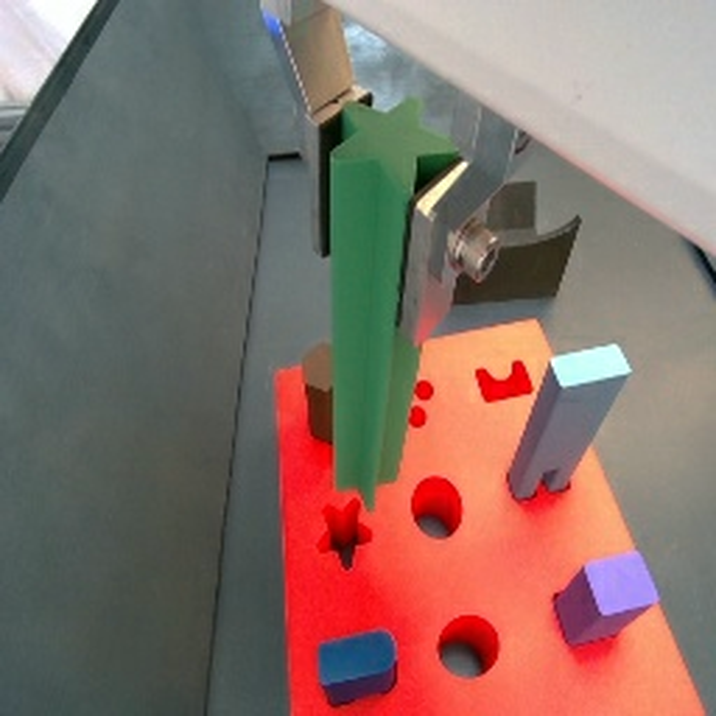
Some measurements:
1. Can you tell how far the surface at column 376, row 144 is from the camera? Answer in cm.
Somewhere near 12.2 cm.
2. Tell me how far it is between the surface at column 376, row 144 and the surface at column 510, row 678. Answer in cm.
Somewhere around 24.2 cm.
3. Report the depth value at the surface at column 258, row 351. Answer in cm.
44.5 cm.
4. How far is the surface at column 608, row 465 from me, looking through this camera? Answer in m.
That's 0.365 m.
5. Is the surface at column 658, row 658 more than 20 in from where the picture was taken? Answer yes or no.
No.
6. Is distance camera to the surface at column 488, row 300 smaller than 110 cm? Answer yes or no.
Yes.
